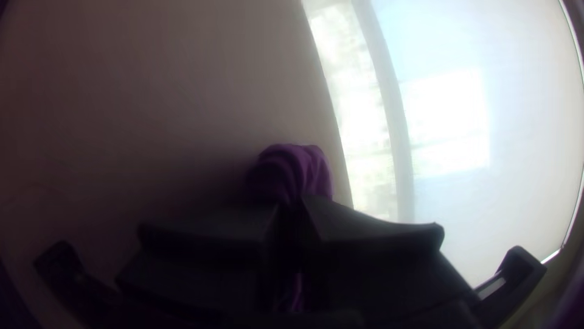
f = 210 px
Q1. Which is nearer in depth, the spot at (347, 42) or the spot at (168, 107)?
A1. the spot at (168, 107)

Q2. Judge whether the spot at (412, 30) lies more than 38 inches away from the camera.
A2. no

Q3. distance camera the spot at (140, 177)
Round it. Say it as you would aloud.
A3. three inches

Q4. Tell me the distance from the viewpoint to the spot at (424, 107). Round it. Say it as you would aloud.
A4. twenty inches

